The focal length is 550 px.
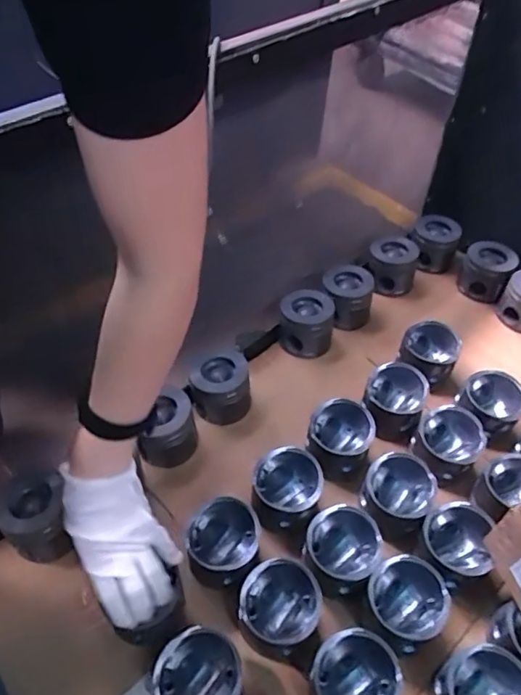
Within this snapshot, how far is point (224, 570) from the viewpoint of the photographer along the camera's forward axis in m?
0.612

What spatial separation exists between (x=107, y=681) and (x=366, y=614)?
28.8 cm

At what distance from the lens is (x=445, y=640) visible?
2.045 ft

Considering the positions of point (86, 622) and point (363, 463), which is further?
point (363, 463)

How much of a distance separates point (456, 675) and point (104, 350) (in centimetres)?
46.8

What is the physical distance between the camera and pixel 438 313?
3.189 ft

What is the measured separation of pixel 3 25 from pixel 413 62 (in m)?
1.362

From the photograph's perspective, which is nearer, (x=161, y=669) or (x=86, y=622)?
(x=161, y=669)

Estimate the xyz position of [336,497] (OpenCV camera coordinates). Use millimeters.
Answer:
(101, 199, 735)

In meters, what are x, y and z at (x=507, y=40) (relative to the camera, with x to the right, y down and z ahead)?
(0.353, -0.438, 0.788)

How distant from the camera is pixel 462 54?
1.528 meters

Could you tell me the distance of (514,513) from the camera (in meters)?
0.553

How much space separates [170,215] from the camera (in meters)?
0.363

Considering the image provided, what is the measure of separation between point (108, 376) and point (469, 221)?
2.596ft

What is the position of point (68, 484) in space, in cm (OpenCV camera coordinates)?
(-18.4, 13.1, 53.0)

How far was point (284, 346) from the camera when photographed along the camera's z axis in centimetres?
88.1

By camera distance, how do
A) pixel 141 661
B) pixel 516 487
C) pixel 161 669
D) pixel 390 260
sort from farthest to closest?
1. pixel 390 260
2. pixel 516 487
3. pixel 141 661
4. pixel 161 669

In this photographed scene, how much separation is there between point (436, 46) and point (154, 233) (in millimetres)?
1560

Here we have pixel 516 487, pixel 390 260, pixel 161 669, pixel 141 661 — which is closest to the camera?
pixel 161 669

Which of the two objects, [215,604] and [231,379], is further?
[231,379]

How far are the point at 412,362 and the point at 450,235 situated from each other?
12.09 inches

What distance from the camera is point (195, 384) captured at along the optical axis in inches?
30.29

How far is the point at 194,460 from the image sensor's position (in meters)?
0.784
